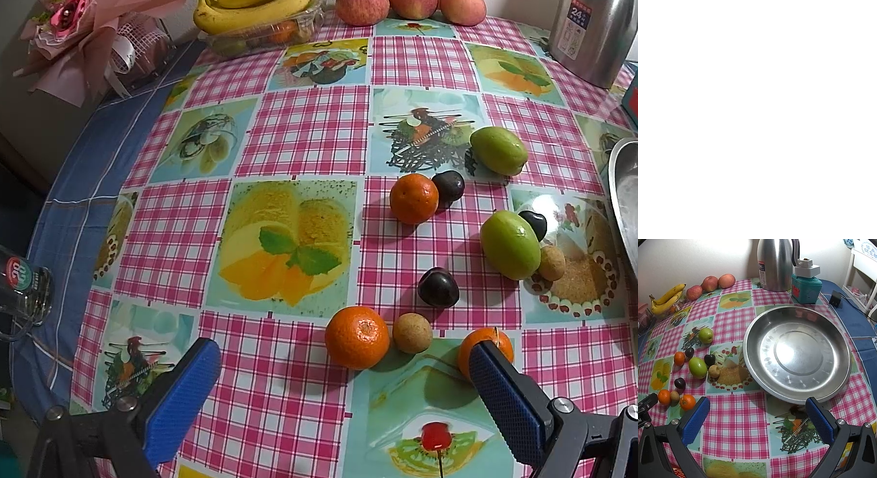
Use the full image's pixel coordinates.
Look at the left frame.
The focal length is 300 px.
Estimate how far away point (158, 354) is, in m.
0.211
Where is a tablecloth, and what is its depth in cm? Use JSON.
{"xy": [289, 130], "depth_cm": 28.3}
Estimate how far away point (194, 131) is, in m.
0.308
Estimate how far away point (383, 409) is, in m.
0.177
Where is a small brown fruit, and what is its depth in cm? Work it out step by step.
Pixel: (412, 332)
Opposite edges: (412, 312), (412, 354)
Size in pixels = 354 - 312 = 42 px
Physical size ≈ 2.6 cm
Distance from the camera = focal length × physical size / size in pixels = 300 × 2.6 / 42 = 18.6 cm
